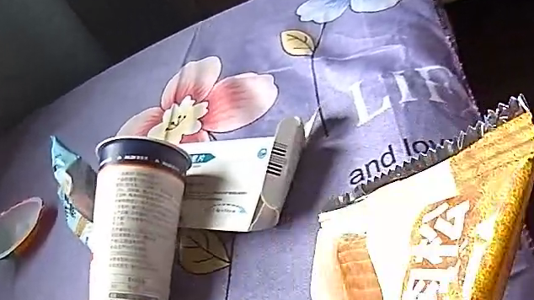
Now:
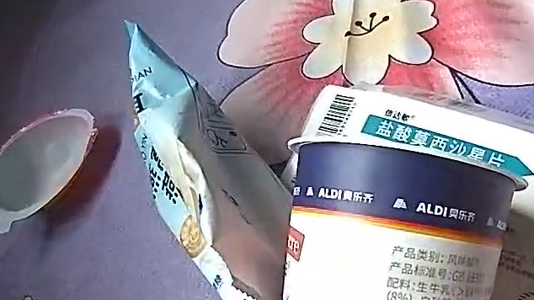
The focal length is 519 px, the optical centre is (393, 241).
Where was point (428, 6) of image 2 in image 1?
[205, 104]
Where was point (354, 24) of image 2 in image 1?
[170, 124]
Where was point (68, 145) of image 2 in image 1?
[28, 217]
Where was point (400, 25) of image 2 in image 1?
[190, 118]
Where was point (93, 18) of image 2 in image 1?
[42, 153]
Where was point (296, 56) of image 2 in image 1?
hidden
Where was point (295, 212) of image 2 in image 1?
[96, 178]
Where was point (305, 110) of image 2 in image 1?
hidden
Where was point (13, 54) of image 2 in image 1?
out of view
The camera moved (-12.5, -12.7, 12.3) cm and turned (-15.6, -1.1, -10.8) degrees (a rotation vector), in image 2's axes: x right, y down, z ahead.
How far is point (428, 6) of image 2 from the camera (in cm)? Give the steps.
In image 1: (205, 104)
Lens distortion: too large to triangulate
Depth by eye ≈ 21.4 cm
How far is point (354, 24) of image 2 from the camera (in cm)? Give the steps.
In image 1: (170, 124)
Lens distortion: too large to triangulate
Depth by eye ≈ 22.0 cm
